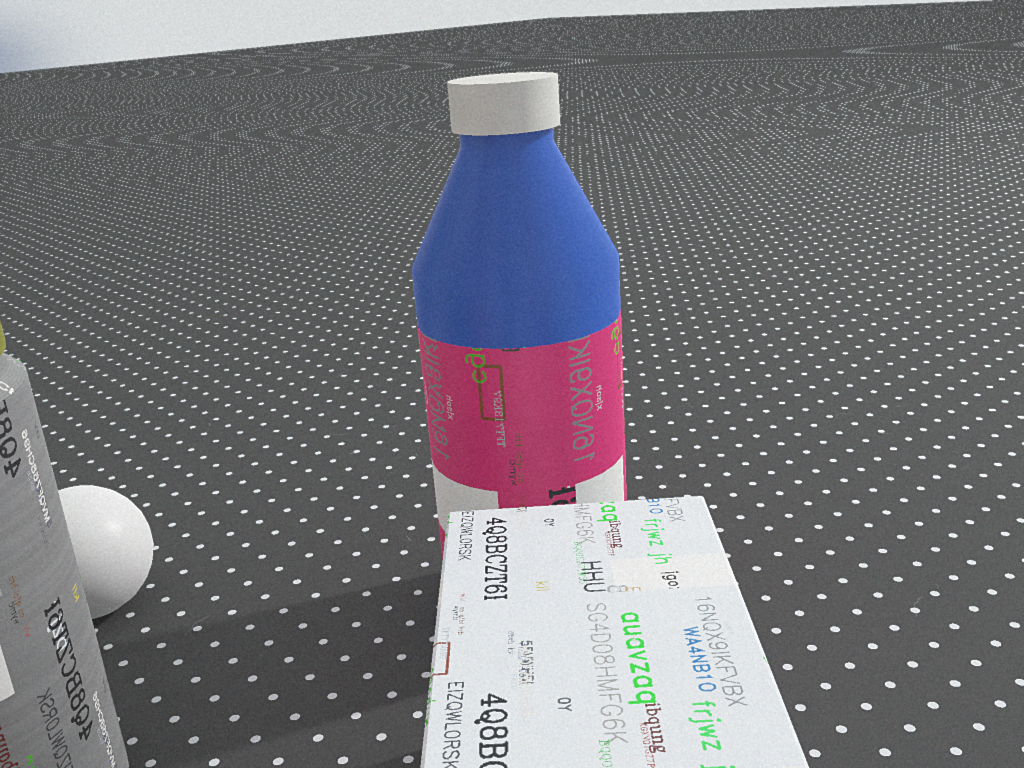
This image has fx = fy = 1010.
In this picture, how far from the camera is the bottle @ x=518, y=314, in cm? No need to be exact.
Seen from the camera, the bottle @ x=518, y=314 lies at a depth of 27 cm.
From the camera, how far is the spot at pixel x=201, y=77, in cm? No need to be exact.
The estimated depth of the spot at pixel x=201, y=77 from the camera is 303 cm.
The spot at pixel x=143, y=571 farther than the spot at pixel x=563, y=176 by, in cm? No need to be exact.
How much farther the spot at pixel x=143, y=571 is than the spot at pixel x=563, y=176 from the camera: 6 cm.
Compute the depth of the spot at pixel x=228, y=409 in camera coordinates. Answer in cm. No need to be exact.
In camera coordinates, the spot at pixel x=228, y=409 has a depth of 51 cm.
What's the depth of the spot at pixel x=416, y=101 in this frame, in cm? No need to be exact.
From the viewpoint of this photo, the spot at pixel x=416, y=101 is 191 cm away.
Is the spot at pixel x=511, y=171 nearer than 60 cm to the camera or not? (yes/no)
Yes.
